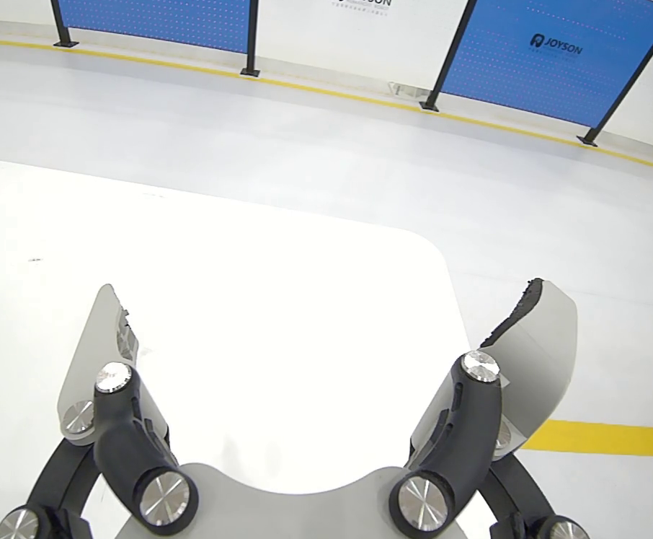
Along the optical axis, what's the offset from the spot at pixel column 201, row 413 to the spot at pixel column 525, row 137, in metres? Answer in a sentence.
Depth-wise, the spot at pixel column 525, row 137 exceeds the spot at pixel column 201, row 413 by 2.51 m.
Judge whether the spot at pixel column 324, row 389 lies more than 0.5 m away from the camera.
nope
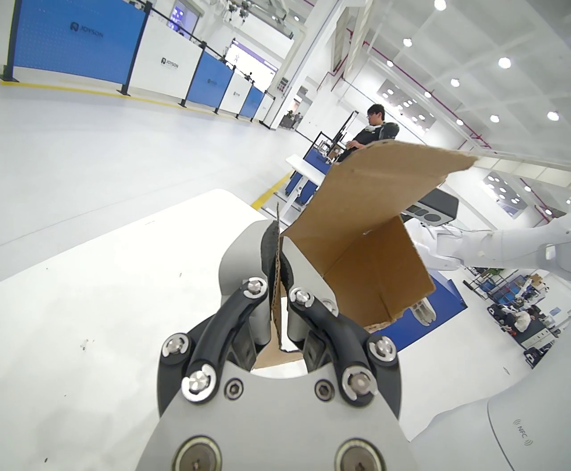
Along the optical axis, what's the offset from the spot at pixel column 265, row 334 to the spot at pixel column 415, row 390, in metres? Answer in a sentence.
Depth-wise, the spot at pixel column 415, row 390 exceeds the spot at pixel column 265, row 334 by 1.81 m.
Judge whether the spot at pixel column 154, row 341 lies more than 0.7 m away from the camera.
nope
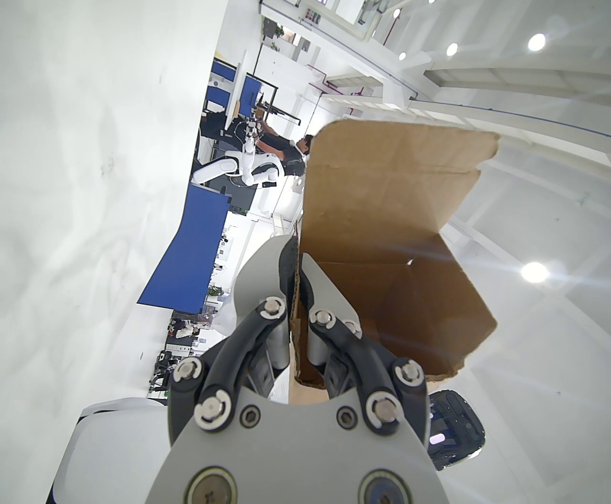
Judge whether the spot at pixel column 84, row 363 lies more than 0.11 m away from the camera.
yep
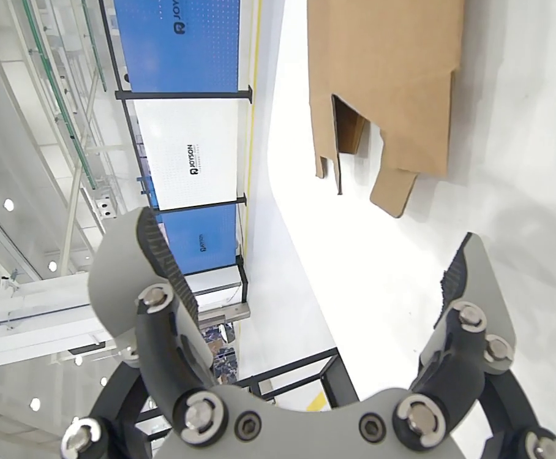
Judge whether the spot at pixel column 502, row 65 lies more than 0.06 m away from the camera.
yep
